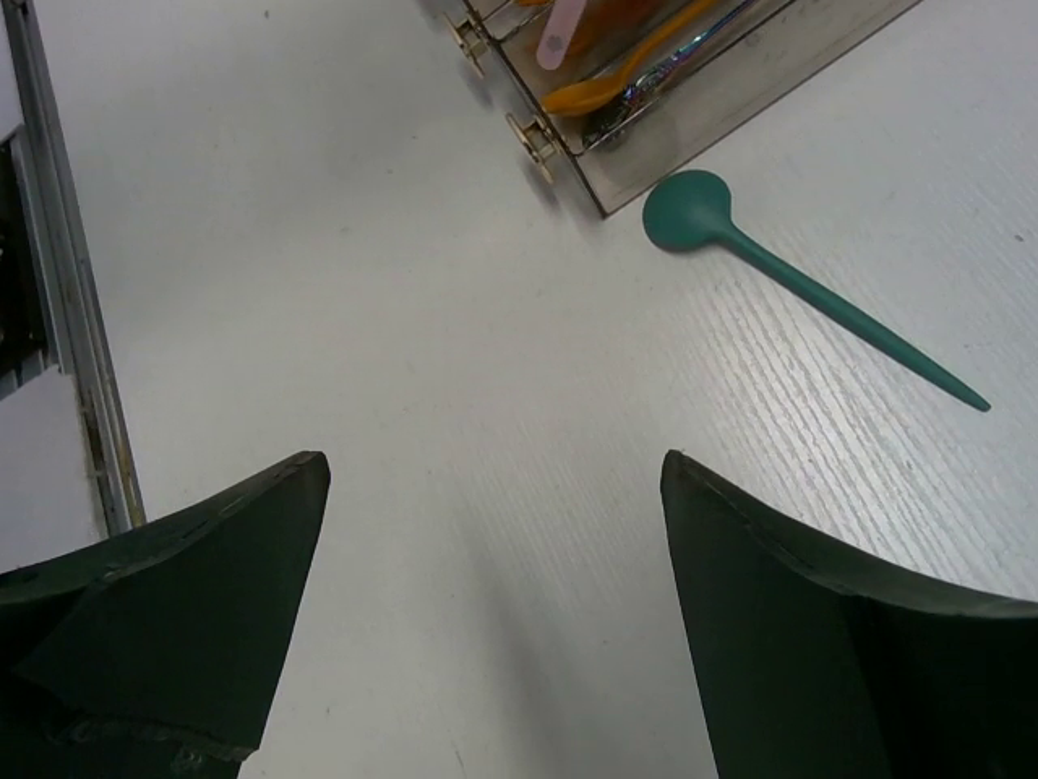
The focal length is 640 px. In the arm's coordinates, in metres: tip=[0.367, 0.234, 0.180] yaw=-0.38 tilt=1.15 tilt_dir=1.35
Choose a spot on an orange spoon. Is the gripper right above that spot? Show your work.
Orange spoon: pixel (578, 98)
Where the gripper would land: (621, 512)
Error right in the image ≈ -0.010 m
Error up in the image ≈ 0.209 m
Image right, in the arm's axes = (cos(yaw), sin(yaw)) = (cos(-0.38), sin(-0.38)) = (0.929, -0.371)
Image up, in the arm's axes = (-sin(yaw), cos(yaw)) = (0.371, 0.929)
Move = error right · image right + error up · image up = -0.010 · (0.929, -0.371) + 0.209 · (0.371, 0.929) = (0.068, 0.198) m
New position = tip + move = (0.367, 0.234) + (0.068, 0.198) = (0.435, 0.432) m
Distance to move = √(0.068² + 0.198²) = 0.209 m
Lined up (within 0.02 m)? 0.209 ≥ 0.02, so no
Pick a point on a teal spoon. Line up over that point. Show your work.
Teal spoon: pixel (686, 218)
Where the gripper would land: (621, 512)
Error right in the image ≈ 0.039 m
Error up in the image ≈ 0.137 m
Image right, in the arm's axes = (cos(yaw), sin(yaw)) = (cos(-0.38), sin(-0.38)) = (0.929, -0.371)
Image up, in the arm's axes = (-sin(yaw), cos(yaw)) = (0.371, 0.929)
Move = error right · image right + error up · image up = 0.039 · (0.929, -0.371) + 0.137 · (0.371, 0.929) = (0.087, 0.113) m
New position = tip + move = (0.367, 0.234) + (0.087, 0.113) = (0.454, 0.347) m
Distance to move = √(0.087² + 0.113²) = 0.143 m
Lined up before moving (within 0.02 m)? 0.143 ≥ 0.02, so no
